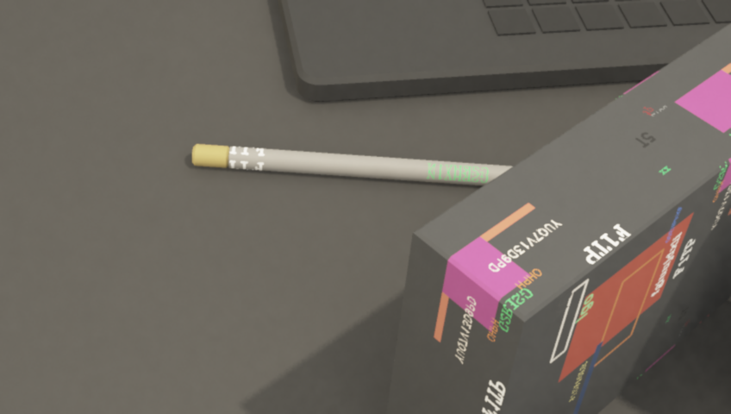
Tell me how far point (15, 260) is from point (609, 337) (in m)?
0.19

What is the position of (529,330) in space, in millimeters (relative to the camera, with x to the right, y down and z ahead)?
(37, 28, 260)

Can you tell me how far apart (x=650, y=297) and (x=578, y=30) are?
18.0cm

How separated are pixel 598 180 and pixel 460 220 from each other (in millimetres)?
39

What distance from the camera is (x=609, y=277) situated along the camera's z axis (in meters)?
0.28

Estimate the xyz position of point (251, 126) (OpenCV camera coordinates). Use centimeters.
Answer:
(-4.3, -3.0, 43.0)

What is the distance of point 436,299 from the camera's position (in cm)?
27.7

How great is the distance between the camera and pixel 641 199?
0.28m

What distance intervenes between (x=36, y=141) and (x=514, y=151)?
17.7 cm

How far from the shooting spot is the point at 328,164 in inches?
16.10

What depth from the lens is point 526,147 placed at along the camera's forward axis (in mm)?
432

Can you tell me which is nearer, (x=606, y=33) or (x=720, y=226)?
(x=720, y=226)

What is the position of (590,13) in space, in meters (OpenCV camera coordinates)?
(0.093, -0.080, 0.474)

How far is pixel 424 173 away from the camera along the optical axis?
0.41 metres

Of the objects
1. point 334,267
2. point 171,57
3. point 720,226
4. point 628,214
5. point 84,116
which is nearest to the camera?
point 628,214

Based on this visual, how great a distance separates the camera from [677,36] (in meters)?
0.47

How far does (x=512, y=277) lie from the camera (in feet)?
0.86

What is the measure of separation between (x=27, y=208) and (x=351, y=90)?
0.421 ft

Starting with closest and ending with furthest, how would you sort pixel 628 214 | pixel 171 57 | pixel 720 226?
pixel 628 214 → pixel 720 226 → pixel 171 57

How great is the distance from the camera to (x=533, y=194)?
281 mm

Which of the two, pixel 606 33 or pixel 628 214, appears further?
pixel 606 33

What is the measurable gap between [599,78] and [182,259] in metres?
0.19

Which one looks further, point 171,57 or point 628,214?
point 171,57
